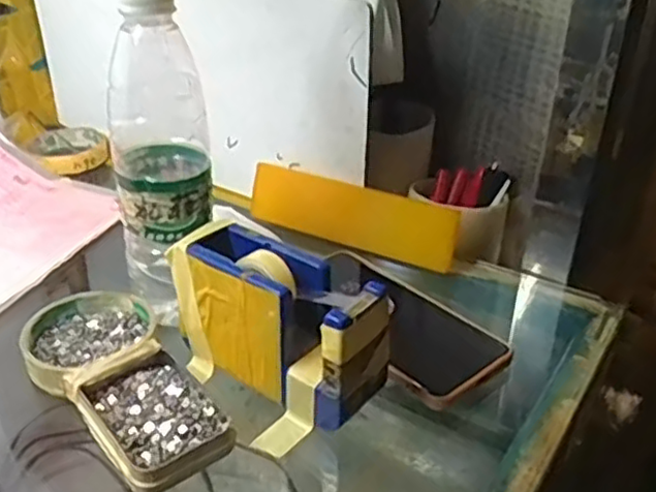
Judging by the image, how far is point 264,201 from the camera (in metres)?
0.621

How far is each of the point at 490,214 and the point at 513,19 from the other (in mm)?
160

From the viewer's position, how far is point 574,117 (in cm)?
48.5

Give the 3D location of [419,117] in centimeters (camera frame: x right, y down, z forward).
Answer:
(8.7, -12.1, 65.3)

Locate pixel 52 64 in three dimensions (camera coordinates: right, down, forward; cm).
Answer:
(-31.2, -20.5, 76.8)

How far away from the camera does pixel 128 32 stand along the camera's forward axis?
398 millimetres

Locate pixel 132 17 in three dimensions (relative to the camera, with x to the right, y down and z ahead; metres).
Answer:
(-0.111, -0.130, 0.387)

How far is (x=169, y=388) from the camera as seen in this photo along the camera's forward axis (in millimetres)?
411

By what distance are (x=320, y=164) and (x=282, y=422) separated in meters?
0.262

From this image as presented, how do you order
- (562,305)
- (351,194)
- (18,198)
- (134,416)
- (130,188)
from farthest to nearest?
1. (18,198)
2. (351,194)
3. (562,305)
4. (130,188)
5. (134,416)

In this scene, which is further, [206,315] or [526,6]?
[526,6]

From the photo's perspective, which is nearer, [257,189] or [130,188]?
[130,188]

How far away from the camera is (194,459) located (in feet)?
1.185

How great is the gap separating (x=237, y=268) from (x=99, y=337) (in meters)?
0.127

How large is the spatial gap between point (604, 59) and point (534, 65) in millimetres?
120

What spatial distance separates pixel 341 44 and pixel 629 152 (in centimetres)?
24.0

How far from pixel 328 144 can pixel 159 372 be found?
9.75 inches

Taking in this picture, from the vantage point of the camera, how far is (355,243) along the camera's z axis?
1.926ft

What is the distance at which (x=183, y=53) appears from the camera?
429 millimetres

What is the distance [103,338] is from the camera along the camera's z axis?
0.455 metres

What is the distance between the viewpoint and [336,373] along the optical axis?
0.368 m

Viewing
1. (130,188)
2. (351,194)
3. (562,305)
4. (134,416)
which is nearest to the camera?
(134,416)

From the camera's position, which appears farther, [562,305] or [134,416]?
[562,305]
